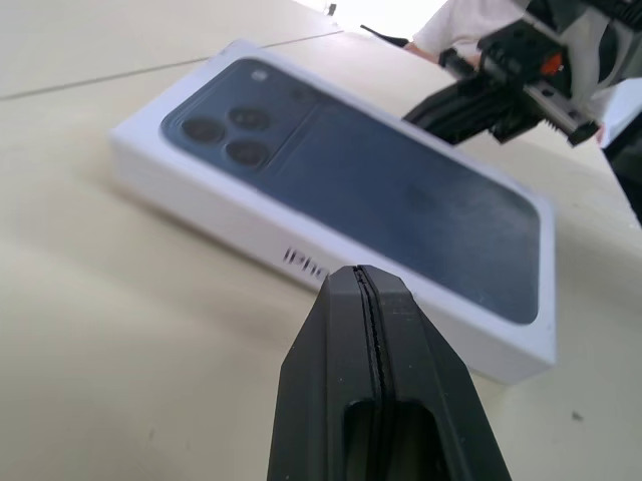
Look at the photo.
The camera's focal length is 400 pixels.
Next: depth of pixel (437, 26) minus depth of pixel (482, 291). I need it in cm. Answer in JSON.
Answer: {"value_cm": 82.4}
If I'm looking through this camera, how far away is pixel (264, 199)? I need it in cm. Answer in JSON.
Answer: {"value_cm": 13.0}
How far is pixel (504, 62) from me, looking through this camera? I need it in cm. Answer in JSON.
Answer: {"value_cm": 19.6}
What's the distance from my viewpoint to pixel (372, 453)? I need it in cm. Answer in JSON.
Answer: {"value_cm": 6.0}
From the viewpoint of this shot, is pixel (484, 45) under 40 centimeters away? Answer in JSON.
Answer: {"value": true}
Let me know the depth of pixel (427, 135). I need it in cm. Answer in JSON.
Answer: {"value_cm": 20.3}
